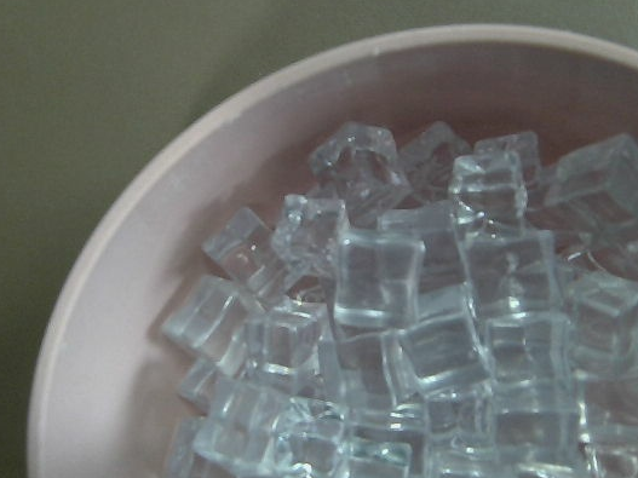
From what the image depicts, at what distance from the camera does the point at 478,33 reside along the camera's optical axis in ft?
0.375

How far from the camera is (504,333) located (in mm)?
160

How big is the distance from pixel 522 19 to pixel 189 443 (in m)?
0.193

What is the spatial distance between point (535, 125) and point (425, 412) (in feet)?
0.295

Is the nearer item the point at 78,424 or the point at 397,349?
the point at 78,424

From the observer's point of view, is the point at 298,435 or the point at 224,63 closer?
the point at 298,435

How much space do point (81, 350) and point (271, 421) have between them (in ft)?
0.201

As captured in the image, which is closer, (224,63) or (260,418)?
(260,418)

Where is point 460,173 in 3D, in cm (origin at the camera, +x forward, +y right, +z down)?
(15.8, 4.0, -1.9)

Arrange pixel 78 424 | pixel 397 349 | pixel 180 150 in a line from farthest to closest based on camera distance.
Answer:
pixel 397 349, pixel 78 424, pixel 180 150

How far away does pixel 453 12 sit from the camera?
0.208m

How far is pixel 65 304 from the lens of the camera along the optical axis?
12.0cm

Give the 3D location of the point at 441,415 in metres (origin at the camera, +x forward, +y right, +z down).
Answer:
(0.165, 0.036, 0.052)

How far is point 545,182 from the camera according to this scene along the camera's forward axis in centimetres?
16.4

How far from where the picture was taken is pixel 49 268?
0.219 metres

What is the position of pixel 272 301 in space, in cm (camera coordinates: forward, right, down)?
(18.2, -1.5, 2.0)

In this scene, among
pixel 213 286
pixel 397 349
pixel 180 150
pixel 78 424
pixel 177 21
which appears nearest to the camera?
pixel 180 150

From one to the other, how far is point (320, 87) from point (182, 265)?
0.254 ft

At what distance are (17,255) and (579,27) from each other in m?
0.233

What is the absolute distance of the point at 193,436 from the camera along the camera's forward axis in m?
0.184

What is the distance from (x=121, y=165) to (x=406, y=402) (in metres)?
0.135

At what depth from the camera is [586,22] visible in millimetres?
211

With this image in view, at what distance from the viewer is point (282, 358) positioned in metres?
0.174
